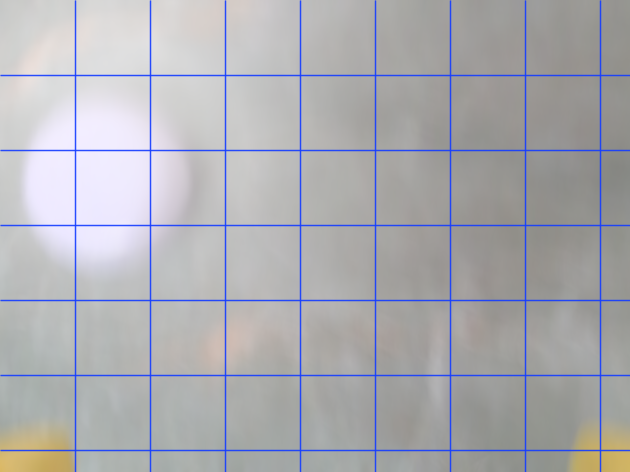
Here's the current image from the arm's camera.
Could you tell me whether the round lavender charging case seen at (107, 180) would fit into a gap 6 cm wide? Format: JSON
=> {"answer": true}
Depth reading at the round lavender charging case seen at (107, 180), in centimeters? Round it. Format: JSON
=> {"answer_cm": 16}
